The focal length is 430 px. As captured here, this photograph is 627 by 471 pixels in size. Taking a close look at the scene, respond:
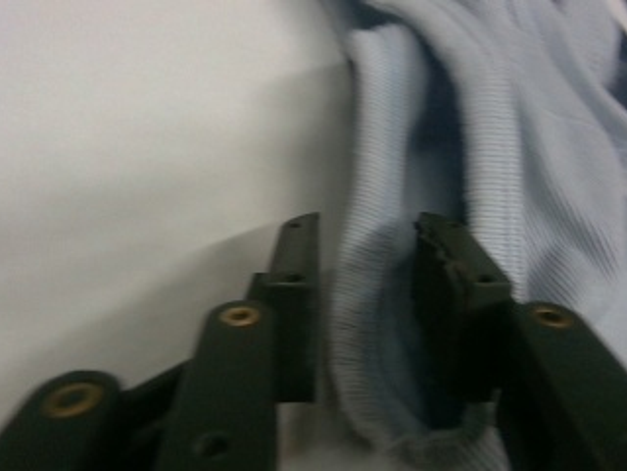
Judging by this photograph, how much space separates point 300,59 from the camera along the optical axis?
153 mm

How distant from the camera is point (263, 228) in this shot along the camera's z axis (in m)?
0.123

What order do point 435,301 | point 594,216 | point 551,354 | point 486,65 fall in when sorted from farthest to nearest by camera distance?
point 594,216
point 486,65
point 435,301
point 551,354

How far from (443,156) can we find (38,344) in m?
0.113

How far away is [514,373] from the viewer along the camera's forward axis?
6.7 centimetres

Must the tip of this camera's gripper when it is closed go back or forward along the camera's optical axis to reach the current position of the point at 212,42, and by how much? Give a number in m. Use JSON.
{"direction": "forward", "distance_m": 0.030}

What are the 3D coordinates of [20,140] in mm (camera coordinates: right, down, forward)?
(-75, -24, 112)

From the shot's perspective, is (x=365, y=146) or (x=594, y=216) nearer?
(x=365, y=146)

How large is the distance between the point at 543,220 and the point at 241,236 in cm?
9.2

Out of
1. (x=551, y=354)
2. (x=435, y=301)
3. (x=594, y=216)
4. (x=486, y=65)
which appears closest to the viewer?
(x=551, y=354)

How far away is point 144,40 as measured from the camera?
5.32 inches

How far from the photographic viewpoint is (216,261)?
0.115 meters

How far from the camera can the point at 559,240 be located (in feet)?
0.420

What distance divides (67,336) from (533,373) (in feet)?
0.313

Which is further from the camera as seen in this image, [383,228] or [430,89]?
[430,89]

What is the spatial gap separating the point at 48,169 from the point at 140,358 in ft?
0.177

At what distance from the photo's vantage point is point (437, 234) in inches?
3.56

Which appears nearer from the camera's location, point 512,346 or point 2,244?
point 512,346

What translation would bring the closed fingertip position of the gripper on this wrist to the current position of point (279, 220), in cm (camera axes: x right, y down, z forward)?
(-2.4, -1.2, 1.3)

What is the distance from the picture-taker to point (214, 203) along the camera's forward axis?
0.122 m

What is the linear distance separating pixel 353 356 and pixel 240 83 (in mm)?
96

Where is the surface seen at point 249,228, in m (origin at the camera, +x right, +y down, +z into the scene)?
(-0.018, -0.002, 0.122)

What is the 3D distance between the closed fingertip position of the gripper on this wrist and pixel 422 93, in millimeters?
51

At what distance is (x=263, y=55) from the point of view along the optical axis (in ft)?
0.486

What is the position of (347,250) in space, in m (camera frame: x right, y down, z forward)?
(0.008, 0.003, 0.095)

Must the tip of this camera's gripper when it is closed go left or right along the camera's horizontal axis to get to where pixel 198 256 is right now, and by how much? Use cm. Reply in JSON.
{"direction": "left", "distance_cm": 4.4}
